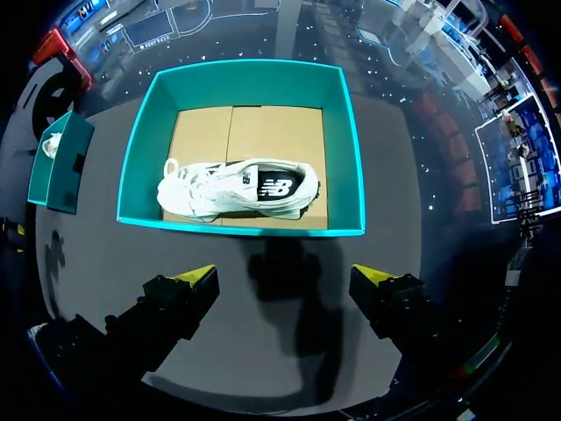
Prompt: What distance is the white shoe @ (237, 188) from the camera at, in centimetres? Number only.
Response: 25.8

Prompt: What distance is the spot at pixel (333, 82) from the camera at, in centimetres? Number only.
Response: 30.4

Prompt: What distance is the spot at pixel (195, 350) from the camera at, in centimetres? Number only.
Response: 29.7

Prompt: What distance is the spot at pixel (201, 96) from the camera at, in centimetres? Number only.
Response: 33.6

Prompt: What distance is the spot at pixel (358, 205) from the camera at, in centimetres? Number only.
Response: 23.8

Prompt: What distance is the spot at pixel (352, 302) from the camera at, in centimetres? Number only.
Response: 34.9

